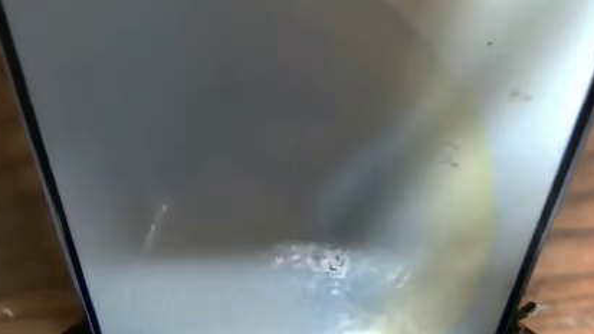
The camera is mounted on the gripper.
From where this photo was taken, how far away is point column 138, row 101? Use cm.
Point column 138, row 101 sits about 6.5 centimeters away.
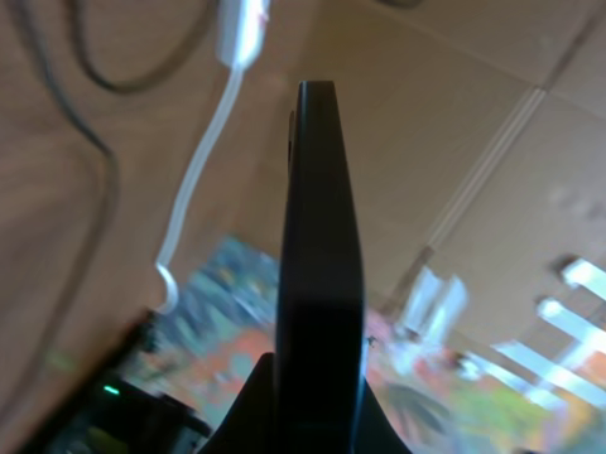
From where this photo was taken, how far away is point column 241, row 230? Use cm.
Point column 241, row 230 sits about 102.9 centimeters away.
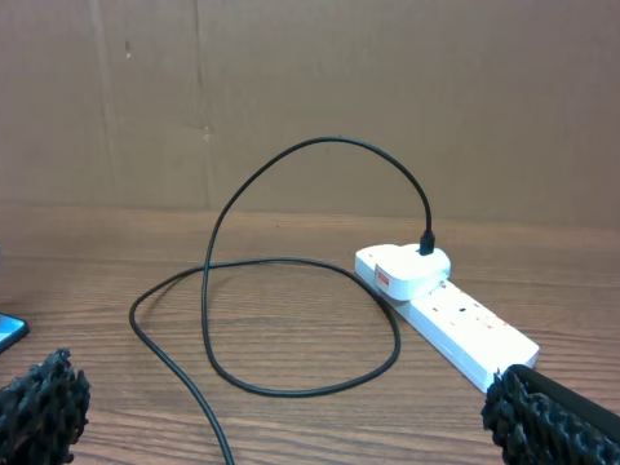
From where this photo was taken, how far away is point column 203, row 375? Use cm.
Point column 203, row 375 sits about 33.9 centimeters away.
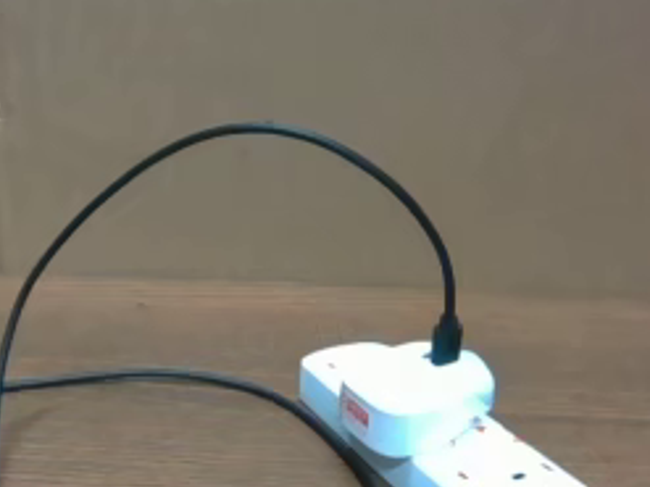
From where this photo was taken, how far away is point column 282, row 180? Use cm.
Point column 282, row 180 sits about 61.7 centimeters away.
